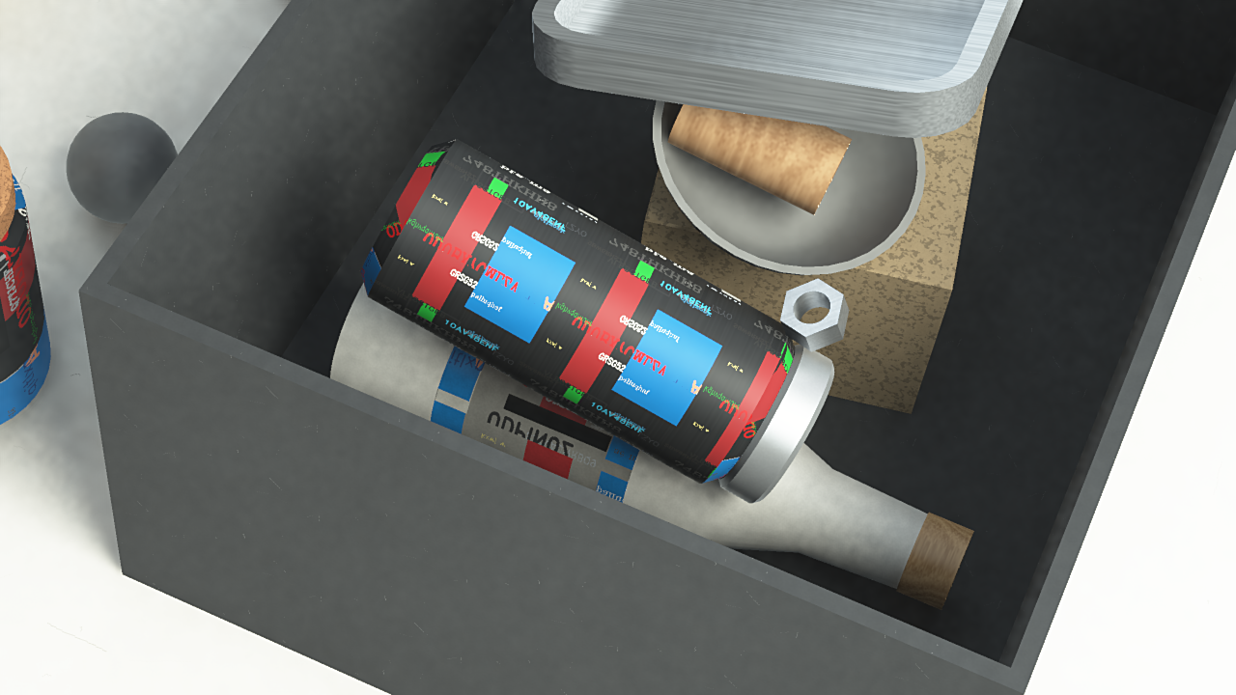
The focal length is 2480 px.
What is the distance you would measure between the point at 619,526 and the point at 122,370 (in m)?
0.168

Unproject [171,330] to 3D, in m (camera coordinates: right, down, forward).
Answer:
(-0.132, -0.005, 0.733)

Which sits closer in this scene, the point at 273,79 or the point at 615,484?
the point at 273,79

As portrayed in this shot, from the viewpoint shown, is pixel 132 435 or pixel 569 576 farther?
pixel 132 435

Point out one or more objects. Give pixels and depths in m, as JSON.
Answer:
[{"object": "cylinder", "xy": [764, 151], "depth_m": 0.844}, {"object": "ball", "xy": [118, 164], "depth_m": 0.932}]

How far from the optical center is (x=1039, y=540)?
91.5 cm

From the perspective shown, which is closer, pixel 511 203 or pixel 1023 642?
pixel 1023 642

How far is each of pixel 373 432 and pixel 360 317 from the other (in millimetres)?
154

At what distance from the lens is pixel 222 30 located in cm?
102.6

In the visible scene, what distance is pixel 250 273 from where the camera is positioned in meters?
0.861

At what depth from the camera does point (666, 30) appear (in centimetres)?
86.8

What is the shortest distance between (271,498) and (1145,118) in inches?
17.33

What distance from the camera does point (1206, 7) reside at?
1.001m

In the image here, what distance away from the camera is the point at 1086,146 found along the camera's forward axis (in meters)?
1.027

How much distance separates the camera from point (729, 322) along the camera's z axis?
0.808m

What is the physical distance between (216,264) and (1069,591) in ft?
1.085

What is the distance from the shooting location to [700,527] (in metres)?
0.865

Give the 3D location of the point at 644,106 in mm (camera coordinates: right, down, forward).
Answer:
(11, -99, 1019)
